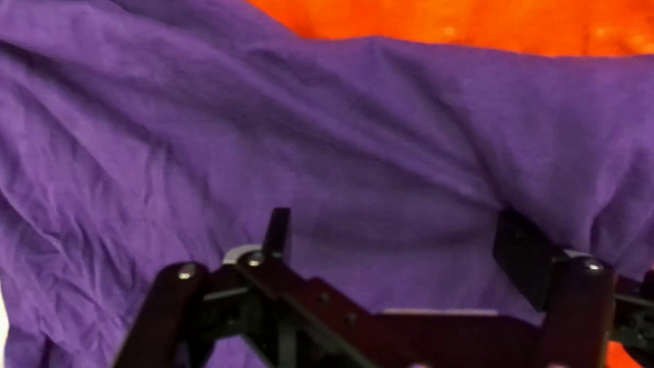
Could you check which is nearer to the camera, pixel [604, 77] or pixel [248, 212]? Answer in a sentence.
Of pixel [604, 77] and pixel [248, 212], the one in front from the camera's view is pixel [604, 77].

Depth to pixel [114, 155], please. Measure in meters. Answer in a sentence.
The range from the camera to pixel [114, 155] is 0.184 meters.

Is pixel [271, 102] more in the foreground than pixel [123, 178]?
yep

Tell me the distance between the camera and pixel [370, 262]. Measure in meters. Answer in a sentence.
As far as I can tell, pixel [370, 262] is 0.171 meters from the camera.

What's the 3D distance pixel [248, 212] to pixel [271, 102], in meters? Answer in a sentence.
The direct distance between pixel [248, 212] and pixel [271, 102] works out to 0.054 meters.

What's the straight distance from pixel [114, 155] over to pixel [604, 77], in meters? Answer in a sentence.
The estimated distance from pixel [604, 77] to pixel [114, 155] is 0.206 meters.

Measure how far pixel [123, 178] and pixel [185, 168] are from each other. Measure in meters. Answer in a sentence.
The estimated distance from pixel [185, 168] to pixel [123, 178] is 0.034 meters.

